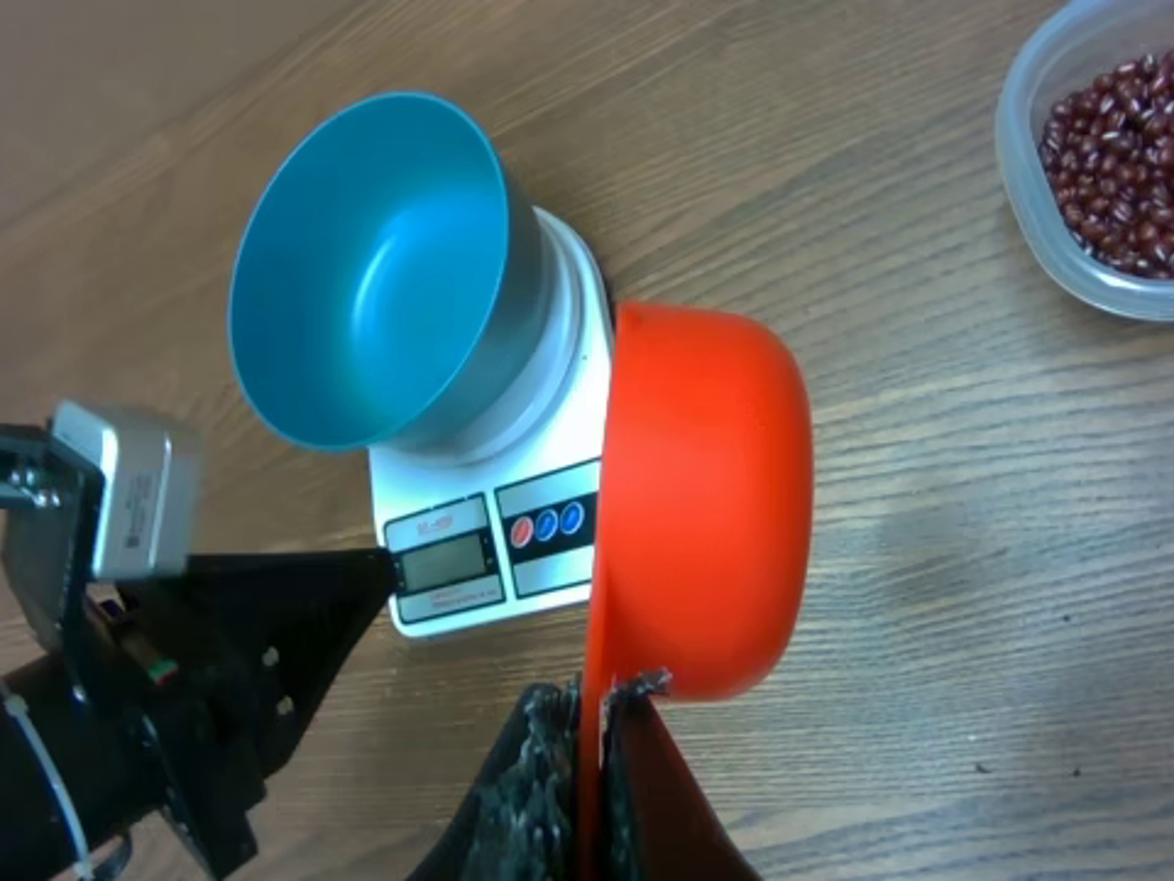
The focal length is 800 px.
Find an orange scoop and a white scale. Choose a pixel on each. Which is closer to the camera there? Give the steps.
Orange scoop: pixel (705, 461), depth ≈ 9.8 cm
White scale: pixel (483, 498), depth ≈ 39.9 cm
Comparison: 9.8 < 39.9
Closer to the camera: orange scoop
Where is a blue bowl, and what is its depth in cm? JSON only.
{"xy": [385, 282], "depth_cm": 42.7}
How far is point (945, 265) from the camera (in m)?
0.338
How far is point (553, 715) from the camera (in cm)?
8.2
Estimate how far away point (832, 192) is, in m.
0.368
